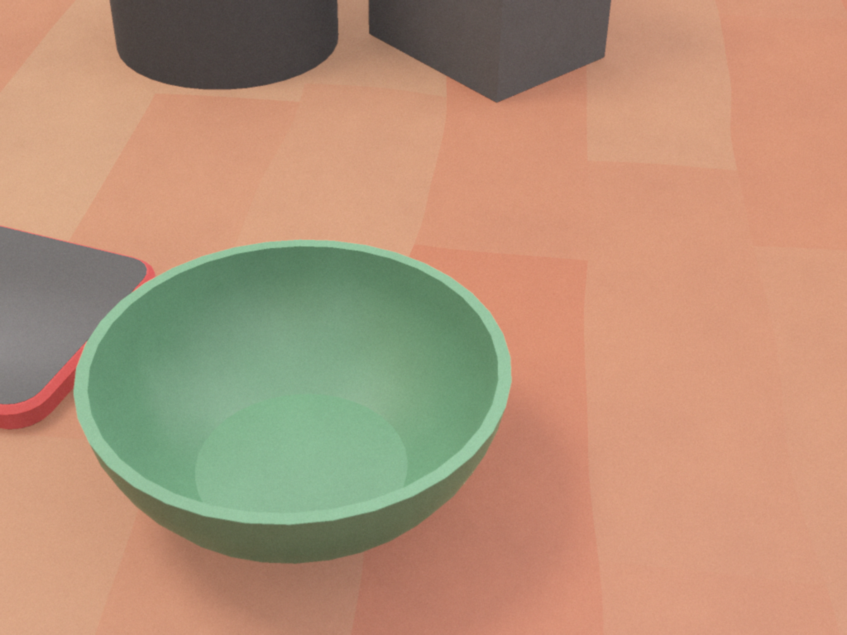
Can you tell if the bowl located at column 294, row 397 is more than 210 millimetres away from the camera?
(1) Yes
(2) No
1
Could you tell me how far apart the spot at column 86, row 276 and the bowl located at column 294, row 397 really are?
(1) 363 millimetres
(2) 36 millimetres
(3) 168 millimetres
(4) 78 millimetres
4
What's the depth to the spot at column 427, row 288?
(1) 311 millimetres
(2) 157 millimetres
1
Could you check which is nearer to the camera, the spot at column 86, row 276 or the spot at column 674, row 103?
(1) the spot at column 674, row 103
(2) the spot at column 86, row 276
2
Along the viewing direction, how far away is the spot at column 180, row 124?
(1) 313 millimetres
(2) 222 millimetres
(3) 158 millimetres
(4) 440 millimetres
4
Estimate depth: the spot at column 291, row 305.
(1) 61 millimetres
(2) 186 millimetres
(3) 324 millimetres
(4) 107 millimetres
3
Could you work out the distance between the spot at column 180, row 124 and the spot at column 427, row 288?
(1) 167 millimetres
(2) 102 millimetres
1
how far away is the spot at column 207, row 469 from the camera in this shot
(1) 119 millimetres
(2) 74 millimetres
(3) 300 millimetres
(4) 189 millimetres
3
